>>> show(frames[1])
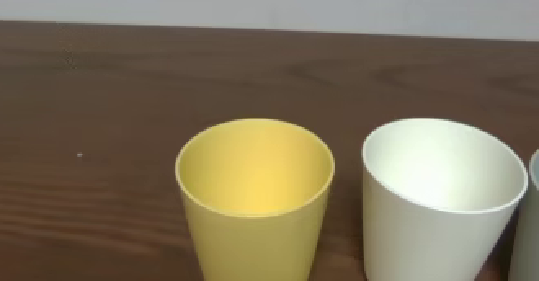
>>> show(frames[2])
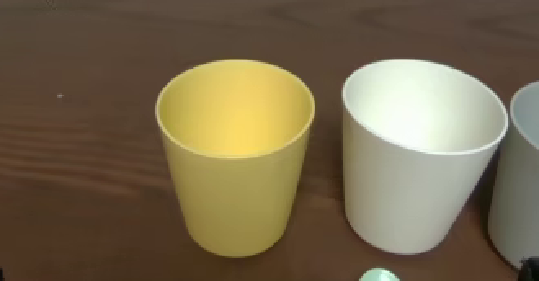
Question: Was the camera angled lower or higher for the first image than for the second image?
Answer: higher

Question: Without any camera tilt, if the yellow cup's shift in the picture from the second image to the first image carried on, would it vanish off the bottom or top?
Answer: bottom

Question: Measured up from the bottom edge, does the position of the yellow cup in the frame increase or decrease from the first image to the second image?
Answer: increase

